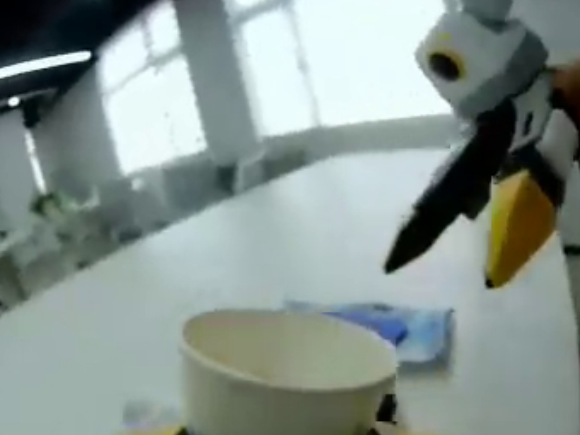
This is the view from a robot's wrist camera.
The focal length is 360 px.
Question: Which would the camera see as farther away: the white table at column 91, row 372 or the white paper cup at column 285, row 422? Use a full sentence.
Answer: Of the white table at column 91, row 372 and the white paper cup at column 285, row 422, the one with the larger depth is the white table.

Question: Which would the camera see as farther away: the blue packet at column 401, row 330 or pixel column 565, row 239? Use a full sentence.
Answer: Of the blue packet at column 401, row 330 and pixel column 565, row 239, the one with the larger depth is pixel column 565, row 239.

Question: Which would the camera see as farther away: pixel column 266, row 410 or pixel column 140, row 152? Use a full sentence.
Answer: Of pixel column 266, row 410 and pixel column 140, row 152, the one with the larger depth is pixel column 140, row 152.

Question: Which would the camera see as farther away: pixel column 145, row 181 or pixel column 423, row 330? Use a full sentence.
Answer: Of pixel column 145, row 181 and pixel column 423, row 330, the one with the larger depth is pixel column 145, row 181.

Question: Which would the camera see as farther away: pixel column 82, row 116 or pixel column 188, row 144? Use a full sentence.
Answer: Of pixel column 82, row 116 and pixel column 188, row 144, the one with the larger depth is pixel column 82, row 116.

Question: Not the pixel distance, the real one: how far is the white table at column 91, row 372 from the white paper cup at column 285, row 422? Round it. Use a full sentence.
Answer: From the white table at column 91, row 372 to the white paper cup at column 285, row 422 it is 48 centimeters.

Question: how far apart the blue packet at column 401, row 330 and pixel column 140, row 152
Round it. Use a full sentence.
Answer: The straight-line distance between the blue packet at column 401, row 330 and pixel column 140, row 152 is 428 centimeters.

